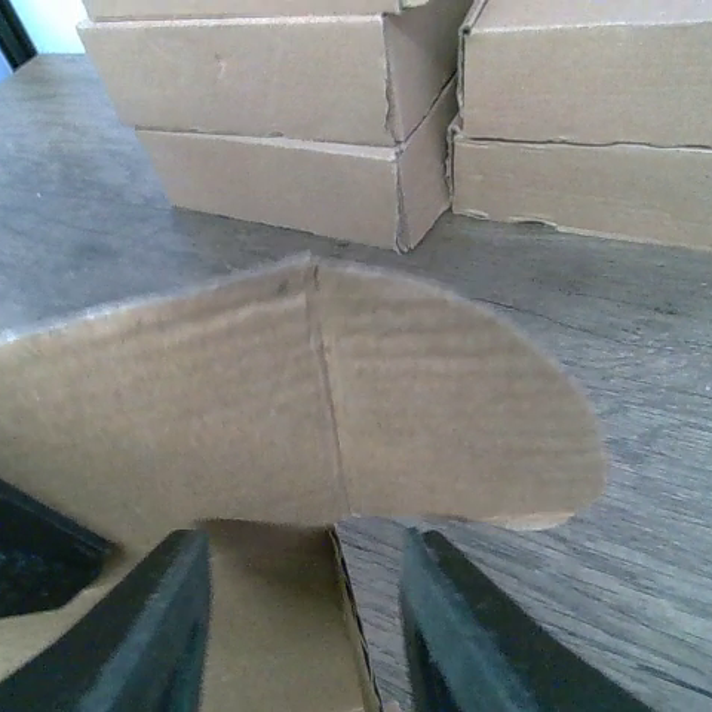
1. how far do I still have to push forward to be even with the paper box @ column 359, row 80
22.2 centimetres along the approach axis.
2. Left or right of the claw is the paper box @ column 359, row 80?
Right, that's it.
3. Going by the picture from the wrist, should the gripper shift up or shift down to point at the paper box @ column 359, row 80?
Looks like up.
